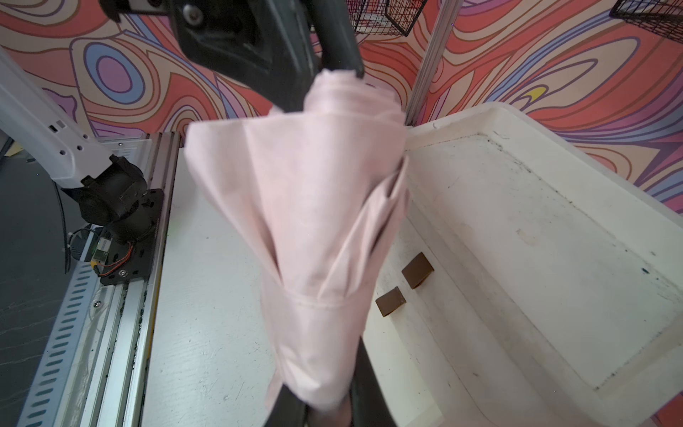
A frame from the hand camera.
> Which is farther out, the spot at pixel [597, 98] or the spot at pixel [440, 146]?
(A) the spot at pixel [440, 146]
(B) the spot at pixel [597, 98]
B
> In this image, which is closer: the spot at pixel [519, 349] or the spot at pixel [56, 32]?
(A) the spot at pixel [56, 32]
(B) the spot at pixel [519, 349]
B
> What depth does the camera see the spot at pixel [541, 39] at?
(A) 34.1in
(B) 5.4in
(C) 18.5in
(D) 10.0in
C
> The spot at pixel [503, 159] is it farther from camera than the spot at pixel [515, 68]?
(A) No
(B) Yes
A
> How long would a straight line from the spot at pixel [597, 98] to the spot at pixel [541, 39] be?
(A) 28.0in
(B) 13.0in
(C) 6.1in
C
